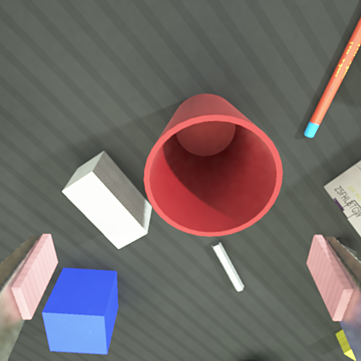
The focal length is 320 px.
**Estimate depth: the cup @ (x=212, y=169). Answer in a sentence.**
The cup @ (x=212, y=169) has a depth from the camera of 251 millimeters.

**From where this photo was taken, how far away is point (x=101, y=152)? Answer in a sentence.**
The depth of point (x=101, y=152) is 271 millimeters.

**What is the distance between the camera and the block @ (x=110, y=200)? Answer in a sentence.**
The block @ (x=110, y=200) appears at a camera distance of 249 millimeters.

**I'm trying to figure out if the pen @ (x=343, y=65) or point (x=305, y=302) is closer to the camera. Which? Answer in a sentence.**
Of the two, the pen @ (x=343, y=65) and point (x=305, y=302), the one nearest the camera is the pen @ (x=343, y=65).

**Work out how far point (x=322, y=359) is from the camera's viewpoint. Answer in a sentence.**
From the lens, point (x=322, y=359) is about 404 millimeters away.

**distance camera point (x=298, y=61)
Answer in a sentence.**
In this image, the depth of point (x=298, y=61) is roughly 234 millimeters.

**Need depth of point (x=192, y=73) from the camera. Answer in a sentence.**
The depth at point (x=192, y=73) is 240 millimeters.

